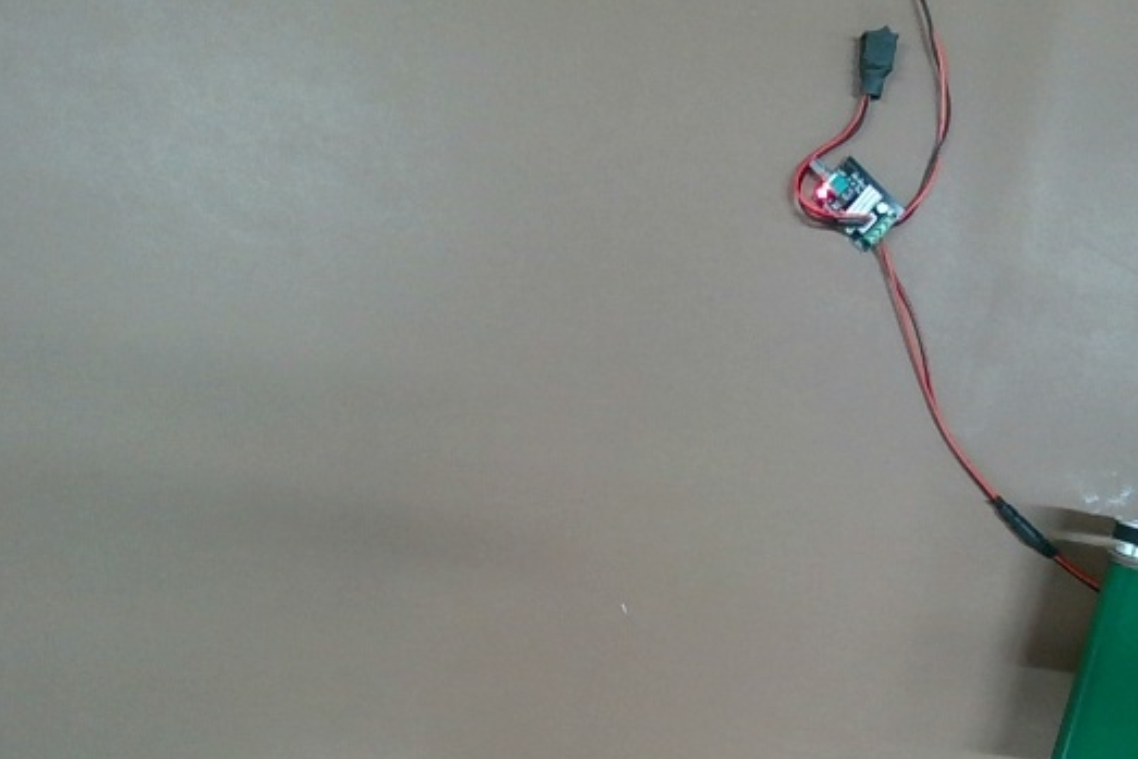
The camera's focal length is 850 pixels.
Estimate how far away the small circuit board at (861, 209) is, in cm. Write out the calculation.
Actual size: about 5.0 cm
Edges: (828, 176), (885, 233)
Size in pixels = sqrt((885 - 828)^2 + (233 - 176)^2) = 81 px
Distance from the camera = focal length * actual size / size in pixels = 850 * 5.0 / 81 = 52.5 cm
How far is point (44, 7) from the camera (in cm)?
50.1
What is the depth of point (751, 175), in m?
0.529
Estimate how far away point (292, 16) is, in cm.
50.4
